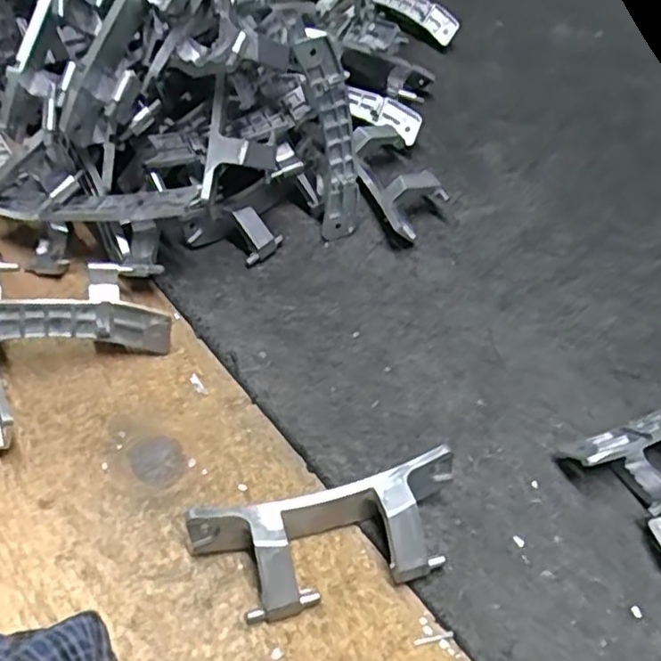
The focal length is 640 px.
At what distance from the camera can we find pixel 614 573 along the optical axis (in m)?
0.380

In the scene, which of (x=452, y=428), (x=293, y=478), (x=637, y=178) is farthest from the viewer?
(x=637, y=178)

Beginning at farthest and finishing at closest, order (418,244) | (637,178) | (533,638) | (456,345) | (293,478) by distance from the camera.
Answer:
1. (637,178)
2. (418,244)
3. (456,345)
4. (293,478)
5. (533,638)

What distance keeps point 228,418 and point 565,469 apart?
224mm

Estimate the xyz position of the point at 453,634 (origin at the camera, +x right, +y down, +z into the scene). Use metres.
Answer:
(0.066, 0.163, 0.343)

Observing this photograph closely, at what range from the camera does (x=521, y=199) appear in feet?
1.913

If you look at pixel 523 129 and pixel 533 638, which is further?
pixel 523 129

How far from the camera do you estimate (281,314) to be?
480 mm

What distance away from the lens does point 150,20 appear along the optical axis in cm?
43.1

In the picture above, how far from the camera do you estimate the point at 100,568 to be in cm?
35.0

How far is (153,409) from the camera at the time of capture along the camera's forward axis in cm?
41.8

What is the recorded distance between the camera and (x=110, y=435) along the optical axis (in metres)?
0.402

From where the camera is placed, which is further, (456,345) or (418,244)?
(418,244)

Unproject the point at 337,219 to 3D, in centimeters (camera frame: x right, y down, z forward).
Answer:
(0.6, -9.2, 53.2)

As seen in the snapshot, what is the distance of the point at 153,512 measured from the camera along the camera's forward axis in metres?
0.374

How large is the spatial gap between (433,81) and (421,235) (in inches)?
8.84

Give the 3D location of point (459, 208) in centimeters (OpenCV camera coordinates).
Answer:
(11.5, -10.8, 57.0)

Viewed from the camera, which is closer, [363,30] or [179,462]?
[179,462]

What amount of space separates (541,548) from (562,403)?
11.2 cm

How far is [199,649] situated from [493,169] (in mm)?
476

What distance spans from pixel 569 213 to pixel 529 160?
0.078 meters

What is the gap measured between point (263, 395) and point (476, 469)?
0.484ft

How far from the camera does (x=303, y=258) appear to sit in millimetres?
522
